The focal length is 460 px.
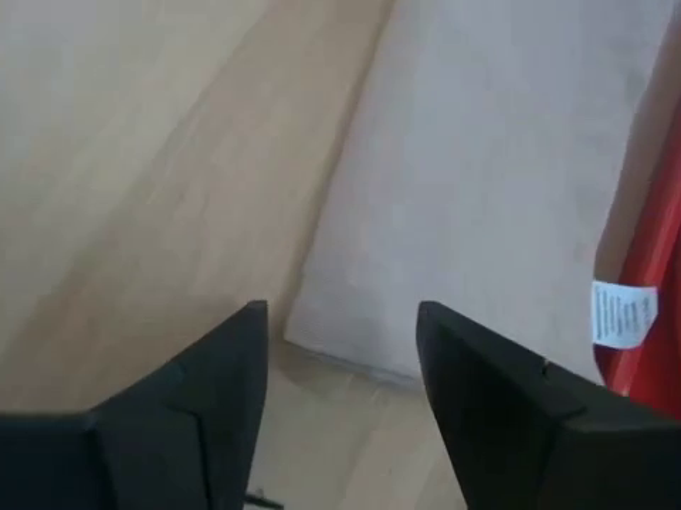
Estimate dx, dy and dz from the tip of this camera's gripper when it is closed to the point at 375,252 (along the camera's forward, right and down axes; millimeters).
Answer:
(17, 9, -19)

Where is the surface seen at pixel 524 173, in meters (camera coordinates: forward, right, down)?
(0.168, 0.064, -0.029)

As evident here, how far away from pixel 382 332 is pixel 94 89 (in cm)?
9.0

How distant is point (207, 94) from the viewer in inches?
4.34

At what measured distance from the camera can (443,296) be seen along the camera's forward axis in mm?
140

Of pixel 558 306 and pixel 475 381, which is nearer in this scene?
pixel 475 381

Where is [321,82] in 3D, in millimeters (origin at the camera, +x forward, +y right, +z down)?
(129, -6, -48)

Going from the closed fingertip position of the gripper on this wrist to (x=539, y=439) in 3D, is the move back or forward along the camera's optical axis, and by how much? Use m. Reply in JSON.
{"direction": "back", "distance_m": 0.046}

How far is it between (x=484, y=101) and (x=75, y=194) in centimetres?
12.9

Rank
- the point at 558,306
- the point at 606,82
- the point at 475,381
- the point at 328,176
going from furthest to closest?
the point at 606,82
the point at 558,306
the point at 328,176
the point at 475,381

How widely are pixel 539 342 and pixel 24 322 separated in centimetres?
14.8

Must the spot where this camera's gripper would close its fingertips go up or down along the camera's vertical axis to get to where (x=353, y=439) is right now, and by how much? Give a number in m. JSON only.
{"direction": "down", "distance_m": 0.034}

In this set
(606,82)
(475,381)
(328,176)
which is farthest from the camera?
(606,82)

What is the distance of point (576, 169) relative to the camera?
7.25 inches

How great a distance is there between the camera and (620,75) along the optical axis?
0.649 ft

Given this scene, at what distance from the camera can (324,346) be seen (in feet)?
0.384

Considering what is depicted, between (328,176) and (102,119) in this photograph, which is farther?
(328,176)

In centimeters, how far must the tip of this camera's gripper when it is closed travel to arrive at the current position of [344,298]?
1.2

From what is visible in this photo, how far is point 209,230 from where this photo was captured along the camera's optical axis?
0.109 meters

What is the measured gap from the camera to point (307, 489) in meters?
0.122

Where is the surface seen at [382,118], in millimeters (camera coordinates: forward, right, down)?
(133, 12, -39)

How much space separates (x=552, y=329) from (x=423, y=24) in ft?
0.355

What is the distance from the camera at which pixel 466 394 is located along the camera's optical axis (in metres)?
0.083

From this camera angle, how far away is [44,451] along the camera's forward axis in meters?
0.032

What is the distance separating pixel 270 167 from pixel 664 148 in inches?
7.75

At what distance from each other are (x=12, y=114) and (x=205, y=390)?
0.071 metres

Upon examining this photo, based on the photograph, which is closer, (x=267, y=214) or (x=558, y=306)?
(x=267, y=214)
